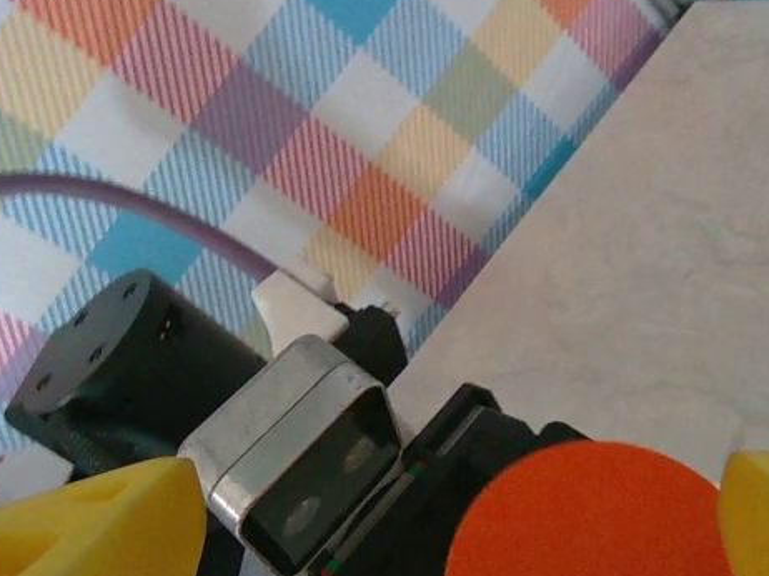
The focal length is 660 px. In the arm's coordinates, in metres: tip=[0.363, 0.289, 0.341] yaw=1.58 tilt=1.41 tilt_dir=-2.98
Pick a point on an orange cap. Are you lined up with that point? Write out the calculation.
Orange cap: at (590, 541)
Going straight down, the gripper lands at: (547, 543)
Error right in the image ≈ 0.005 m
Error up in the image ≈ 0.001 m
Image right, in the arm's axes = (cos(yaw), sin(yaw)) = (cos(1.58), sin(1.58)) = (-0.009, 1.000)
Image up, in the arm's axes = (-sin(yaw), cos(yaw)) = (-1.000, -0.009)
Move = error right · image right + error up · image up = 0.005 · (-0.009, 1.000) + 0.001 · (-1.000, -0.009) = (-0.001, 0.005) m
Goal = tip + move = (0.363, 0.289) + (-0.001, 0.005) = (0.362, 0.294) m
Distance to move = √((-0.001)² + 0.005²) = 0.005 m
Lined up (within 0.02 m)? 0.005 < 0.02, so yes
